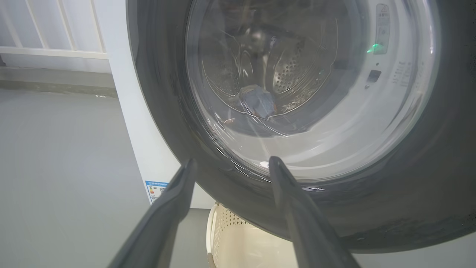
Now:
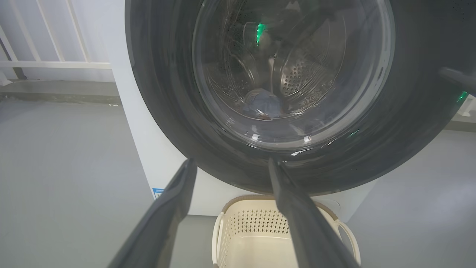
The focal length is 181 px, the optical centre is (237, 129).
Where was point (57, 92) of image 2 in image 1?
[41, 81]
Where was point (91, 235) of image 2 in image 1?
[81, 228]
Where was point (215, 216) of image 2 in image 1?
[208, 209]
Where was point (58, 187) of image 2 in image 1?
[44, 179]
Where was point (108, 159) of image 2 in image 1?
[96, 152]
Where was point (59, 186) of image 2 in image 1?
[45, 179]
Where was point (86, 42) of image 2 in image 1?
[72, 29]
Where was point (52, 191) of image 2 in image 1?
[38, 183]
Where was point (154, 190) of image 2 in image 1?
[146, 182]
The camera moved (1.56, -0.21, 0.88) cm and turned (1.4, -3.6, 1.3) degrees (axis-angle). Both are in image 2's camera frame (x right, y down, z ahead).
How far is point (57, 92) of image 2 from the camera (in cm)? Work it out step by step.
Match in image 1: (41, 81)
Lens distortion: too large to triangulate
Estimated depth ≈ 106.0 cm
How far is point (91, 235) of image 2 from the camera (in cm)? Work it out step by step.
Match in image 1: (81, 228)
Lens distortion: too large to triangulate
Estimated depth ≈ 46.8 cm
